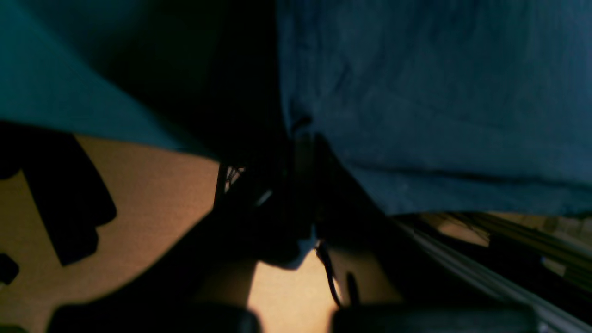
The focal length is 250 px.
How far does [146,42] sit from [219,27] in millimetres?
31

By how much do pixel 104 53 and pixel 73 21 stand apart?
0.01 metres

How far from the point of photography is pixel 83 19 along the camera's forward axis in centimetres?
9.2

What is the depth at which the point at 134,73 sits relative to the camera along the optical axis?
0.10 meters

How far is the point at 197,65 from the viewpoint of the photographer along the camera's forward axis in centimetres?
11.1

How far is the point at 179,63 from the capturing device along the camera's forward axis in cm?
10.8

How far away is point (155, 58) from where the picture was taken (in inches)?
4.12

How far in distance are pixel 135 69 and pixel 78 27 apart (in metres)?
0.02

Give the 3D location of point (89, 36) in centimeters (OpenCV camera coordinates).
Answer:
(-8.1, -5.1, 9.4)

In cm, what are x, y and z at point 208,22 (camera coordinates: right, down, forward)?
(-4.0, -6.3, 10.8)

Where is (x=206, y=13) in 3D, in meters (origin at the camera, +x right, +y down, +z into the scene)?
(-0.040, -0.067, 0.107)

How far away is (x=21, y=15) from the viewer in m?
0.09

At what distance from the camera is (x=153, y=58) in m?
0.10

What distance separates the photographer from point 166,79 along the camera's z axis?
0.11 meters

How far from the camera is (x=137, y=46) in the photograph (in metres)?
0.10

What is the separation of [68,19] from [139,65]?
0.085 feet
